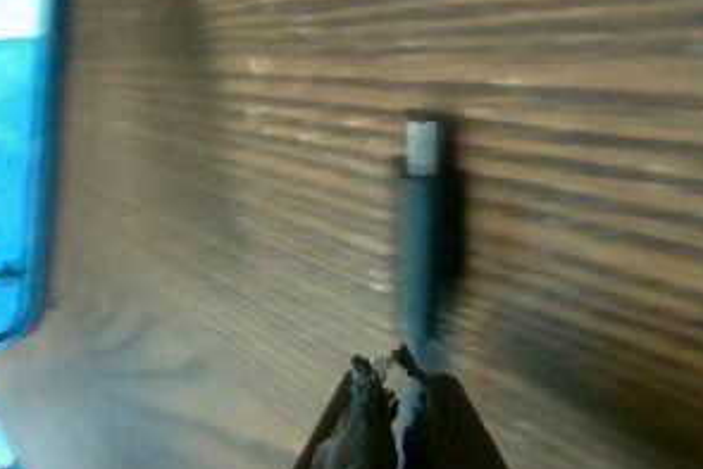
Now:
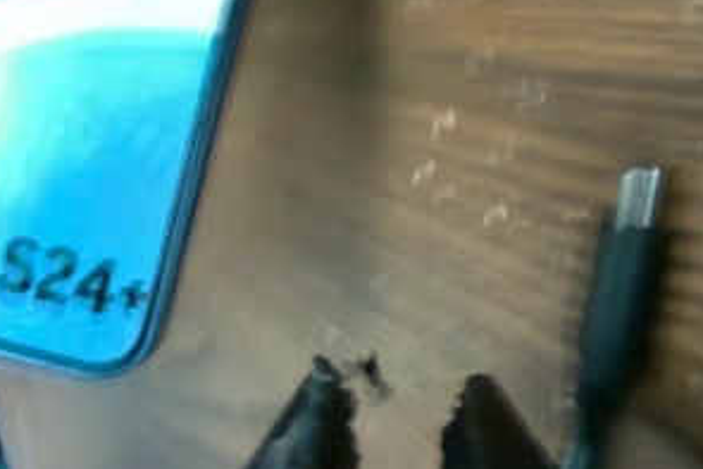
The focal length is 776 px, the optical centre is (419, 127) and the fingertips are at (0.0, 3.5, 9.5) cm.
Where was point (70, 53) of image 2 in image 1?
out of view
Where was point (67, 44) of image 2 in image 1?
out of view
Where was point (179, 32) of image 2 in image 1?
[11, 37]
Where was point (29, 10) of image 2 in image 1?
out of view
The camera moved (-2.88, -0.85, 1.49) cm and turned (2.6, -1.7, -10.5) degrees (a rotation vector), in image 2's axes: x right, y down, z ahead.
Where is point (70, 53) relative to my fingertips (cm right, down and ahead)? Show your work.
Same point in image 1: out of view, so can't triangulate
Depth by eye: about 12.5 cm
Right of the camera = (x - centre x) * depth / focal length = (70 - 419) * 12.5 / 776 = -5.6 cm
Down from the camera = (y - centre y) * depth / focal length = (53 - 127) * 12.5 / 776 = -1.2 cm
Offset = (right, down, depth) - fingertips = (-5.6, -1.2, 12.5) - (0.0, 3.5, 9.5) = (-5.6, -4.7, 3.0) cm
Would closing now pinch that exact spot? no
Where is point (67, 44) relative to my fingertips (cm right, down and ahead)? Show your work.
Same point in image 1: out of view, so can't triangulate
Depth by eye: about 12.5 cm
Right of the camera = (x - centre x) * depth / focal length = (67 - 419) * 12.5 / 776 = -5.7 cm
Down from the camera = (y - centre y) * depth / focal length = (44 - 127) * 12.5 / 776 = -1.3 cm
Offset = (right, down, depth) - fingertips = (-5.7, -1.3, 12.5) - (0.0, 3.5, 9.5) = (-5.7, -4.8, 3.0) cm
Would closing now pinch that exact spot? no
